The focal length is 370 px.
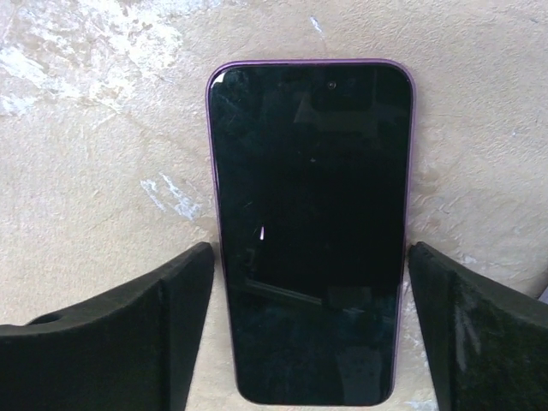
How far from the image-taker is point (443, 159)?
135 millimetres

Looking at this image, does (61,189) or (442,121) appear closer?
(442,121)

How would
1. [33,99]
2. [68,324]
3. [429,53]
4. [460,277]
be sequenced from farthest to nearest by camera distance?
1. [33,99]
2. [429,53]
3. [460,277]
4. [68,324]

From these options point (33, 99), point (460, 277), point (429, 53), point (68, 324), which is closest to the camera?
point (68, 324)

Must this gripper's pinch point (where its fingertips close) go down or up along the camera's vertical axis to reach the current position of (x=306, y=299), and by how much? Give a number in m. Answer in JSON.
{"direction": "down", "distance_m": 0.021}

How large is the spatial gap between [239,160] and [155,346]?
2.68 inches

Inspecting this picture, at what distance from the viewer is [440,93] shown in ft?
0.421

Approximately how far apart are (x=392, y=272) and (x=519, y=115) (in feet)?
0.248

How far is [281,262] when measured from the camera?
5.83 inches

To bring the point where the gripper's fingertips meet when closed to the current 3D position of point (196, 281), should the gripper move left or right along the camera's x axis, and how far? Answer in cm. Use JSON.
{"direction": "left", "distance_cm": 4.1}

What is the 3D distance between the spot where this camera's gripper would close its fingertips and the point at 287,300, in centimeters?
2.4

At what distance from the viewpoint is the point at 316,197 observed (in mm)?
139

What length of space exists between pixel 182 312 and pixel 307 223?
5.5 cm

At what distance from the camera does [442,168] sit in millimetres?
136

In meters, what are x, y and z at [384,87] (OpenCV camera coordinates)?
(0.038, -0.040, 0.125)

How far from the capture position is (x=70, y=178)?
0.155 meters

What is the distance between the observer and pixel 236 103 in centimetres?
13.2

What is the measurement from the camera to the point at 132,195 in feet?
0.504

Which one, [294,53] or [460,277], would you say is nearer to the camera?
[460,277]

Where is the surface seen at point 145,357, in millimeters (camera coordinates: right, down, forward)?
(-31, 37, 94)

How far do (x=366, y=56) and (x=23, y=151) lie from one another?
13.4 centimetres

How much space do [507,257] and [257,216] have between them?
10.4 cm

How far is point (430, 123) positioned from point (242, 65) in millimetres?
70

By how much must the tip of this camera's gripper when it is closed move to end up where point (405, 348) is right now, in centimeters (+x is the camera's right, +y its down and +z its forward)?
(4.4, 4.7, 1.2)

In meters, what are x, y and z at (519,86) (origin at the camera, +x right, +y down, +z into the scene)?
(0.088, -0.043, 0.124)

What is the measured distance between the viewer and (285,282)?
5.91 inches
